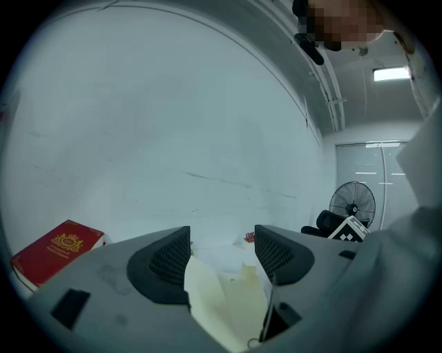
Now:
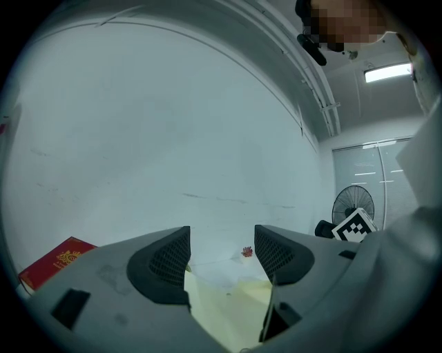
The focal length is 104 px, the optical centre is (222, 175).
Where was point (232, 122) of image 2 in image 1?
[238, 105]
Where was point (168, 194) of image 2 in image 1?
[171, 173]
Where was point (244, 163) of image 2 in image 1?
[250, 147]
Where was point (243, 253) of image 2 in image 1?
[246, 238]
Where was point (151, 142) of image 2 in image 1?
[155, 119]
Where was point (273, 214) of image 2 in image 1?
[276, 202]
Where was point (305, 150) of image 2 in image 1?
[309, 142]
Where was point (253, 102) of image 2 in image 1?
[259, 88]
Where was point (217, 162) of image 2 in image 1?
[223, 143]
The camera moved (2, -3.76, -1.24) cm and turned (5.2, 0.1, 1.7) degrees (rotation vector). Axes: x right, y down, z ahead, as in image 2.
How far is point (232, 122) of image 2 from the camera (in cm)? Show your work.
In image 1: (238, 105)
Lens distortion: too large to triangulate
Depth ~ 52.3 cm
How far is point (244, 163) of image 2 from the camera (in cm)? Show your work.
In image 1: (250, 147)
Lens distortion: small
With the camera's turn undone = (250, 147) rotated by (-5.2, -0.1, -1.7) degrees = (249, 156)
Parallax in y = 156 - 163 = -7 px, too small to triangulate
Depth ~ 54.2 cm
